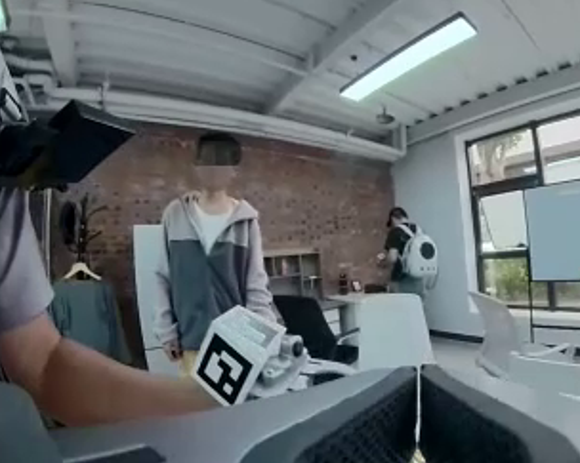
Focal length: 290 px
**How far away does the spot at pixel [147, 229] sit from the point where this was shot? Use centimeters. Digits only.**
214.7

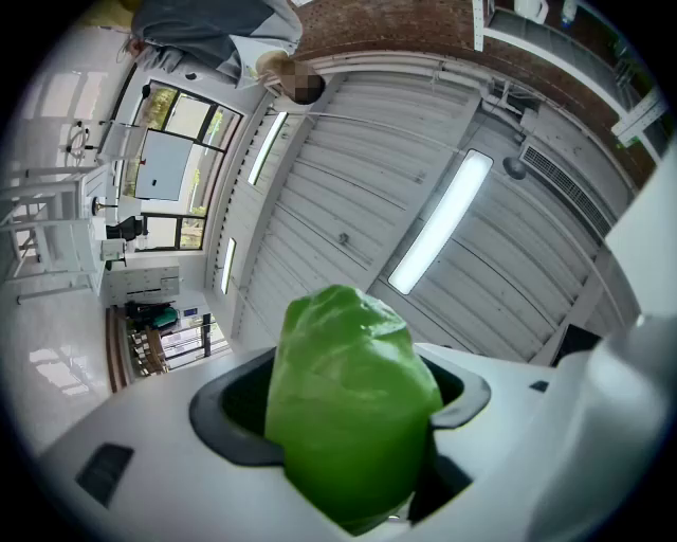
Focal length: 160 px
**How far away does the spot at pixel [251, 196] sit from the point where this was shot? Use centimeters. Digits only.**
270.3

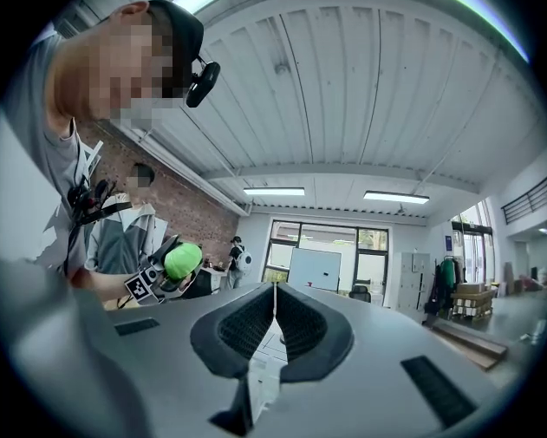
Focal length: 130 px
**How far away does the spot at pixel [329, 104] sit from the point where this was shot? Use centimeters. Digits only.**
104.1

